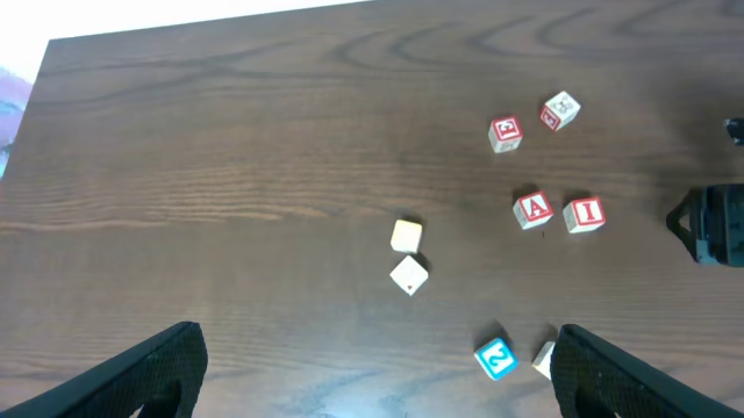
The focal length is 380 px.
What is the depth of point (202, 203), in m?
0.509
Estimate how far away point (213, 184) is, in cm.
51.6
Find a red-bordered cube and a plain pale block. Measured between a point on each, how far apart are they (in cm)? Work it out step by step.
Red-bordered cube: pixel (505, 132), depth ~ 45.0 cm
Plain pale block: pixel (407, 231), depth ~ 42.7 cm
Offset in the image plane ~ 16.6 cm
Depth offset = 45.0 - 42.7 = 2.3 cm
Straight-line distance = sqrt(offset in the image plane**2 + depth offset**2) = sqrt(16.6**2 + 2.3**2) = 16.8 cm
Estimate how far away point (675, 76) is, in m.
0.478
